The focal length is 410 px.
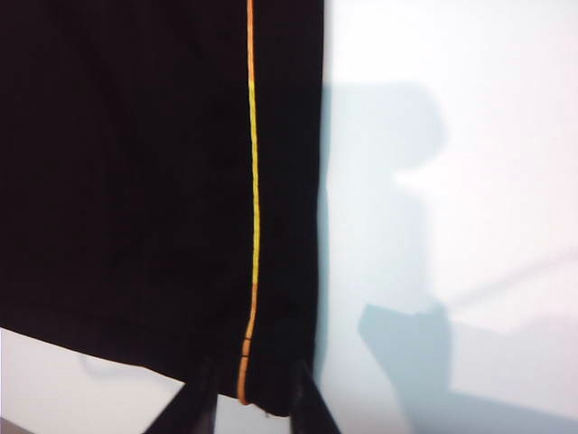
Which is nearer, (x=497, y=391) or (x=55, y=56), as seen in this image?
(x=497, y=391)

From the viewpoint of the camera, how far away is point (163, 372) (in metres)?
0.18

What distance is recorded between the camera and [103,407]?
0.661 ft

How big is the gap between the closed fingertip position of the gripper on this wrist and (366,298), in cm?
5.8

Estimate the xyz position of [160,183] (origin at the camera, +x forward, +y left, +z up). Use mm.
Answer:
(178, 58, 14)

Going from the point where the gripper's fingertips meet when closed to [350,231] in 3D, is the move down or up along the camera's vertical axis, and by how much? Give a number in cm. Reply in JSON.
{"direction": "up", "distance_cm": 3.2}

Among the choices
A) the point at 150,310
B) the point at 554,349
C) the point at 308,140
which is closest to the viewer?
the point at 554,349

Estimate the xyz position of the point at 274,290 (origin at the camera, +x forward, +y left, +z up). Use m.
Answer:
(0.157, 0.008, -0.029)

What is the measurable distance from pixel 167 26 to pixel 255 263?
0.340ft

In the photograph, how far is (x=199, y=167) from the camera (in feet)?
0.55

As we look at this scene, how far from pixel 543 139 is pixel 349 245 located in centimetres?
6.6

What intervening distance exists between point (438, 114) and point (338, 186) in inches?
1.57

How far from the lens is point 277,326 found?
6.13 inches

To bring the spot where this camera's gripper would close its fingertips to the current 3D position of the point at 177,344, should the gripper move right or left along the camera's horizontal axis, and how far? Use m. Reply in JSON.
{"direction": "left", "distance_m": 0.041}

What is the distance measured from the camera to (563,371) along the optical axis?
0.12 meters

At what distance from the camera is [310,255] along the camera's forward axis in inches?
5.93

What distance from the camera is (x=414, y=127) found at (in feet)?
0.44

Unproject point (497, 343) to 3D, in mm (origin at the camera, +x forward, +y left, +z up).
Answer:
(126, -62, -39)

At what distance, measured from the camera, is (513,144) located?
0.12m

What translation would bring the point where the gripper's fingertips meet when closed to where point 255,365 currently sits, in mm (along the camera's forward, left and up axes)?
(62, 6, -20)

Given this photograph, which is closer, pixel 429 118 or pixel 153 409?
pixel 429 118

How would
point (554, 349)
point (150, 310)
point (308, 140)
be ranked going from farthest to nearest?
point (150, 310)
point (308, 140)
point (554, 349)

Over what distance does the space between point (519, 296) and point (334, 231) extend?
0.199 feet

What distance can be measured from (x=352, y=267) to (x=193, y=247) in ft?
0.22

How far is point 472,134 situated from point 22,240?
0.22m

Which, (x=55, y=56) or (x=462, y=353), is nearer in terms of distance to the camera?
(x=462, y=353)

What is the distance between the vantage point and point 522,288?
0.401ft
